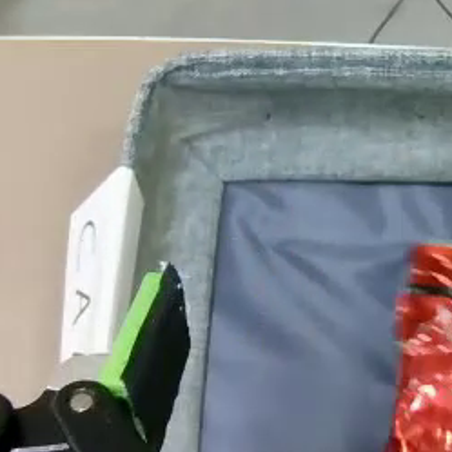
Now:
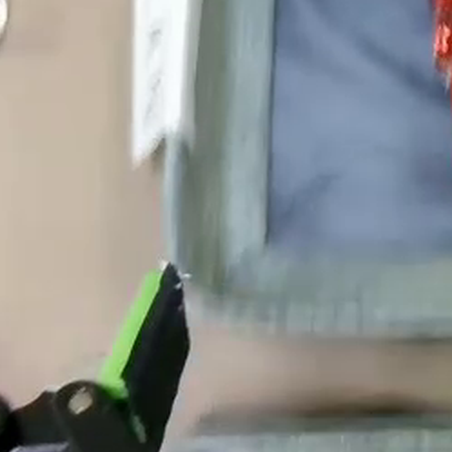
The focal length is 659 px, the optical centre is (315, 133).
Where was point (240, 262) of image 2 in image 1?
out of view
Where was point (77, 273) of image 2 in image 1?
out of view
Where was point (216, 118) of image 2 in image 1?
hidden
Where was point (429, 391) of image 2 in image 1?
out of view
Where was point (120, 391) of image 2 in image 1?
on the gripper
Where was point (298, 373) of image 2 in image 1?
out of view
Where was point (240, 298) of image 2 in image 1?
out of view
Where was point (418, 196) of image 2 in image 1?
out of view
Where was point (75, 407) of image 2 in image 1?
on the gripper
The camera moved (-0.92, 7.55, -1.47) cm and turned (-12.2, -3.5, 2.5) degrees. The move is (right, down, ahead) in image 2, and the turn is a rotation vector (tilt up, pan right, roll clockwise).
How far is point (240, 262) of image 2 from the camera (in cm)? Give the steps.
Same point in image 1: out of view, so can't triangulate
Depth by eye ≈ 36.8 cm
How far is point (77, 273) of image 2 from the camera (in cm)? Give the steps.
Same point in image 1: out of view, so can't triangulate
Depth by eye ≈ 39.6 cm
